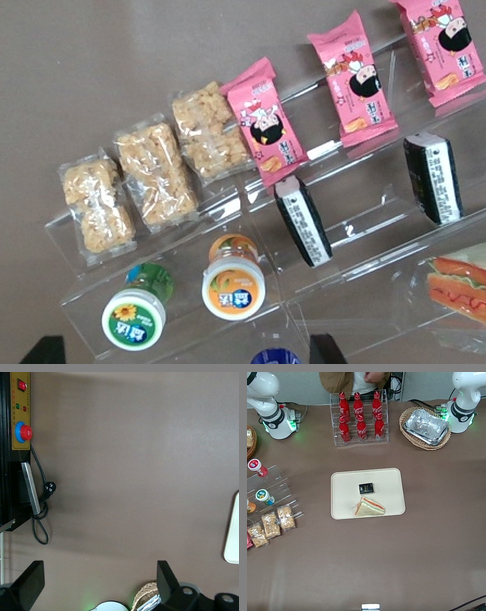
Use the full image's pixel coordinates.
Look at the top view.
Determine if the end effector, advanced 0.3 meters along its pointing direction, would still be short of the green gum at (x=137, y=306). Yes or no? Answer: No.
left or right to line up w/ the green gum at (x=137, y=306)? Answer: left
